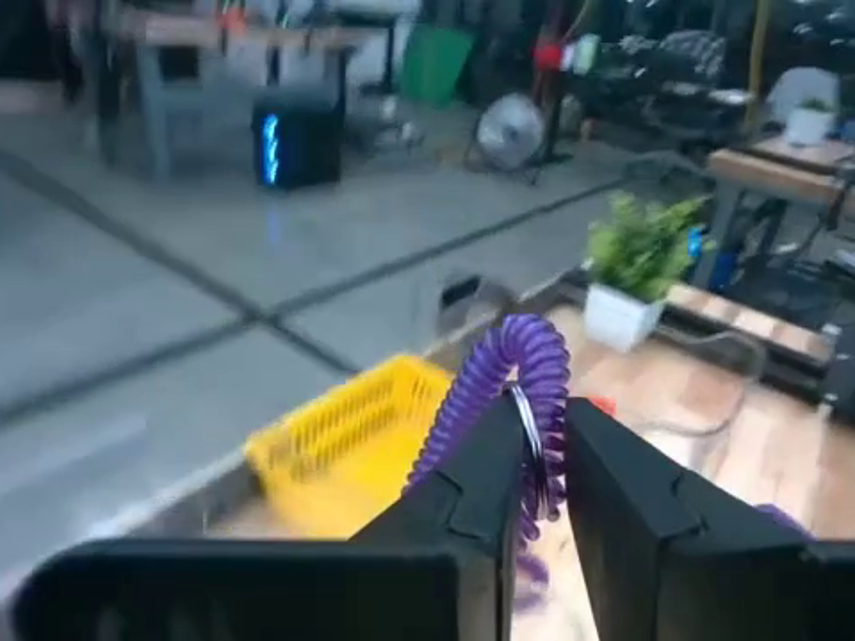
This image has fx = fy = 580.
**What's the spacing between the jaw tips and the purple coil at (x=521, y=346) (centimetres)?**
1.6 cm

